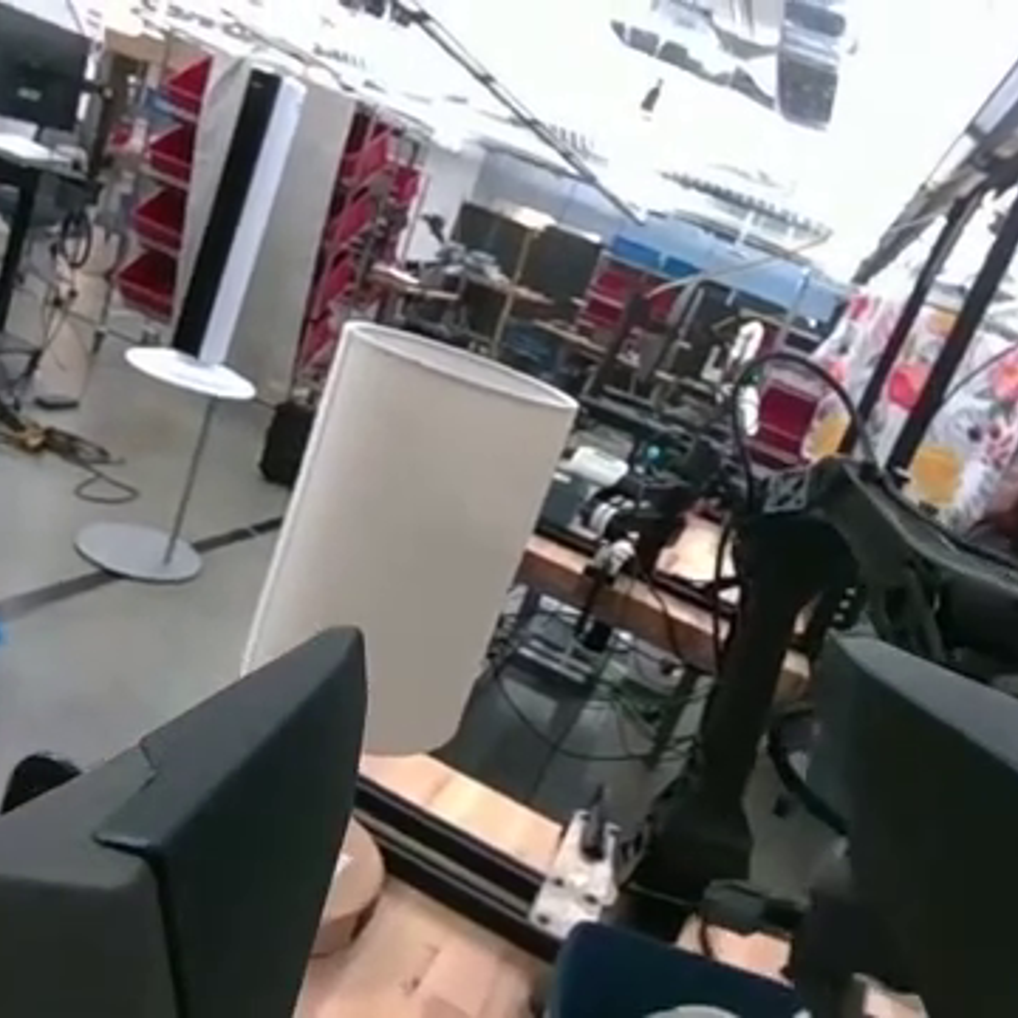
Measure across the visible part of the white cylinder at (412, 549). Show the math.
Actual span ≈ 14.3 cm
Edges: (290, 509), (510, 582)
Span in the image = √((510 - 290)² + (582 - 509)²) = 232 px
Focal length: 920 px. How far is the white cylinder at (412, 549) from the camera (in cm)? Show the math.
Depth = focal length · actual span / span in the image = 920 · 14.3 / 232 = 56.7 cm
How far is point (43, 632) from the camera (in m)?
2.425
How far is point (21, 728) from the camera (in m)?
2.035
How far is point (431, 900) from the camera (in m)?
0.722
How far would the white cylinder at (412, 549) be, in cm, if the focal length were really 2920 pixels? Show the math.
Depth = focal length · actual span / span in the image = 2920 · 14.3 / 232 = 180.0 cm
